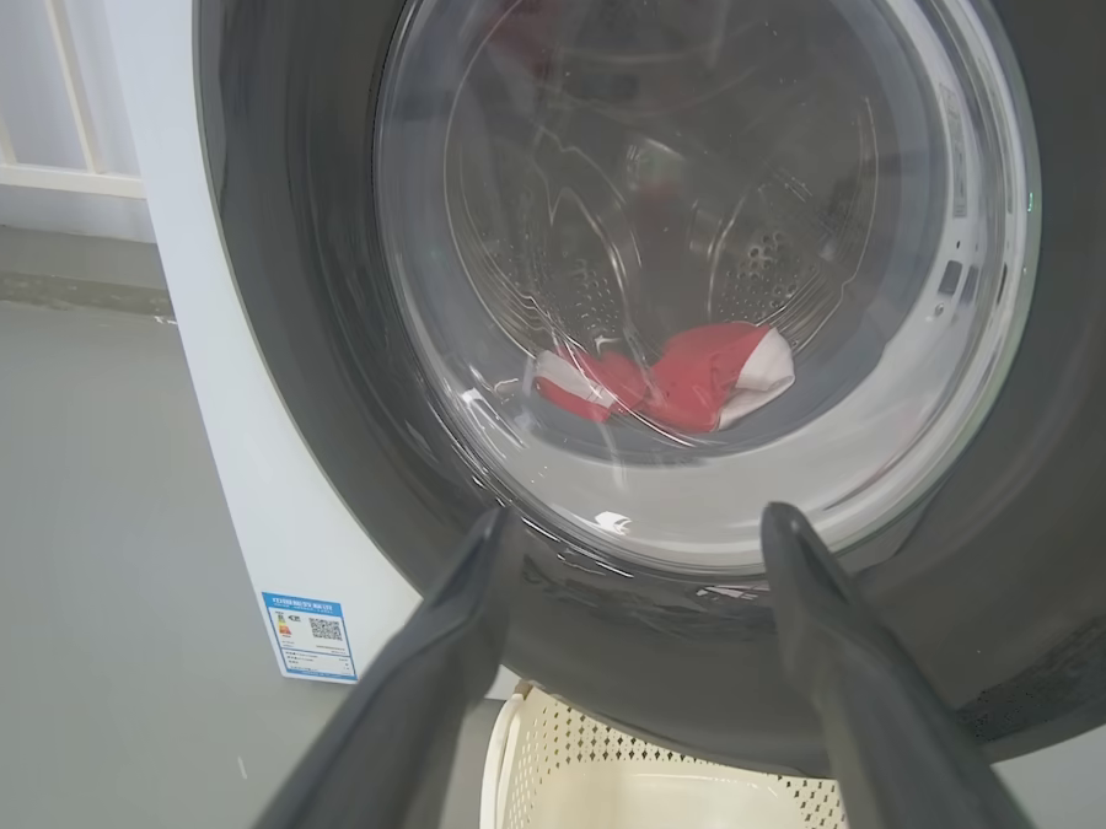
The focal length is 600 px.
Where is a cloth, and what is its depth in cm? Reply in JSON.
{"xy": [724, 366], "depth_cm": 44.9}
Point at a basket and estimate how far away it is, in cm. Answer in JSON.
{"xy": [605, 808], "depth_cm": 54.0}
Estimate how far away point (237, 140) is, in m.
0.28
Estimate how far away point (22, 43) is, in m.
1.02
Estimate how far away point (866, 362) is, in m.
0.40
